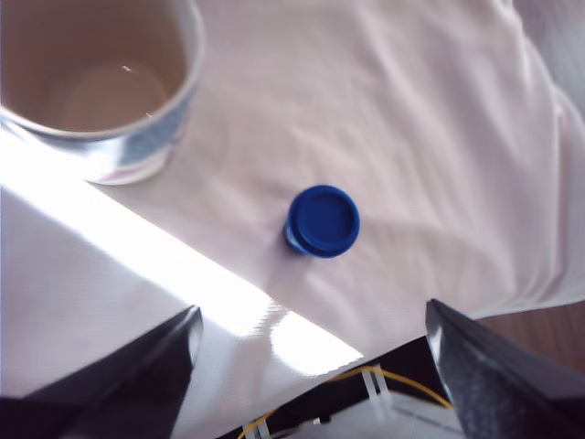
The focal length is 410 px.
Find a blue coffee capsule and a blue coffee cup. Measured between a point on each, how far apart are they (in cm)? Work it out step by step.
Blue coffee capsule: at (323, 219), depth ~ 19.1 cm
Blue coffee cup: at (101, 87), depth ~ 20.4 cm
Gap in the image plane ~ 12.6 cm
Depth gap = 20.4 - 19.1 = 1.3 cm
Total distance = sqrt(gap in the image plane**2 + depth gap**2) = sqrt(12.6**2 + 1.3**2) = 12.7 cm
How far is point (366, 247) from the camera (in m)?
0.235
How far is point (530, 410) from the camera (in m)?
0.080
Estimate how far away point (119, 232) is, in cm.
19.8
